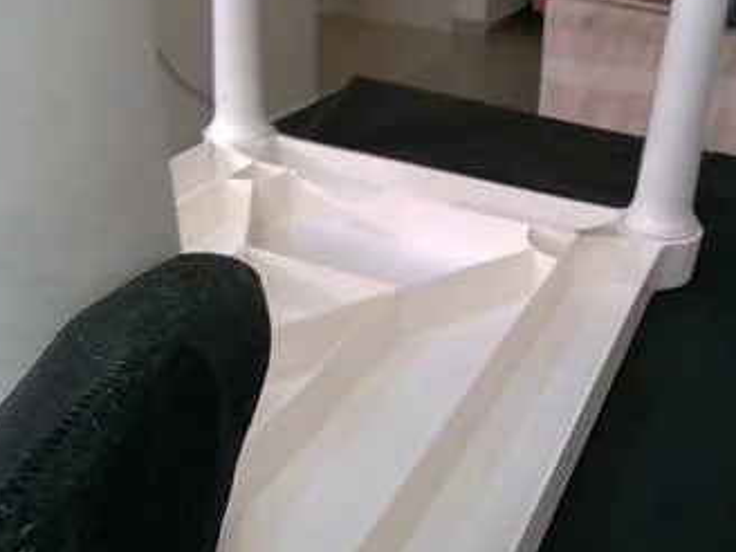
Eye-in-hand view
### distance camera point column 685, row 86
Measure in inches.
Approximately 20.2 in.

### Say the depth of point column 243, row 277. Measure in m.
Approximately 0.091 m.

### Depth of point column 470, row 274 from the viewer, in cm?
Approximately 50.5 cm.

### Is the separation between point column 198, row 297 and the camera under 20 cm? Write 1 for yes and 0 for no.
1

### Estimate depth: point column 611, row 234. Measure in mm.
Approximately 553 mm.

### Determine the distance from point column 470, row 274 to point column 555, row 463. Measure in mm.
Approximately 158 mm.

